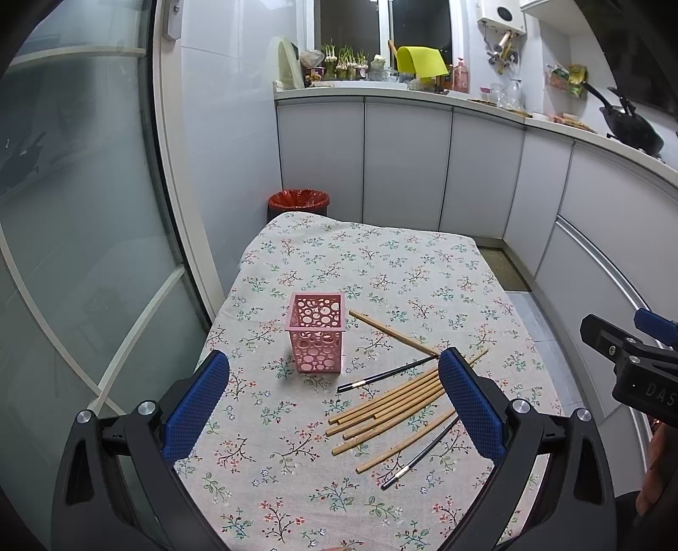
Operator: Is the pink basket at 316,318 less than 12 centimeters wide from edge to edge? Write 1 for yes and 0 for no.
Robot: 1
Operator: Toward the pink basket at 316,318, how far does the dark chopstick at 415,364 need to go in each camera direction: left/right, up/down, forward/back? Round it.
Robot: left 16 centimeters, up 7 centimeters, forward 2 centimeters
